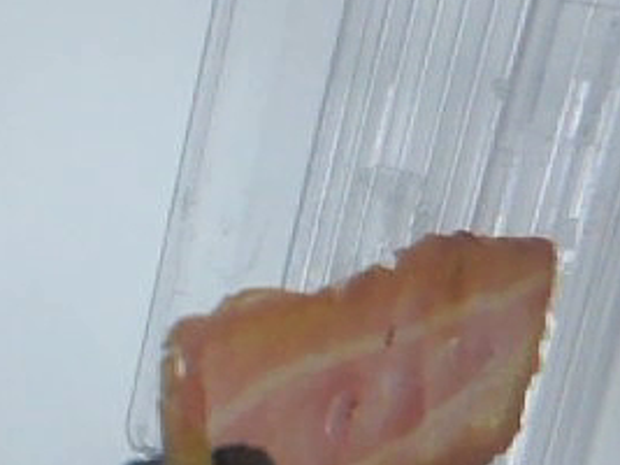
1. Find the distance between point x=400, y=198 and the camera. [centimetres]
37.5 cm
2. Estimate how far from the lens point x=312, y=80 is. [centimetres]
41.1 cm
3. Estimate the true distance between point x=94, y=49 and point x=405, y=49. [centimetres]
20.2 cm
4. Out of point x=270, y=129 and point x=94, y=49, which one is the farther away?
point x=94, y=49
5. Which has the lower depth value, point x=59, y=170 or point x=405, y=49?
point x=405, y=49
